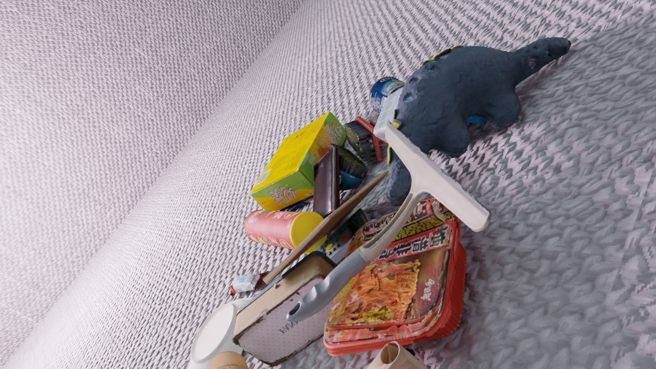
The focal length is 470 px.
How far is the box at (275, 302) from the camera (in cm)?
64.8
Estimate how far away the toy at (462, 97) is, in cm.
63.8
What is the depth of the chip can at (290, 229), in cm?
87.4
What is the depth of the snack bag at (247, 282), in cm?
88.0
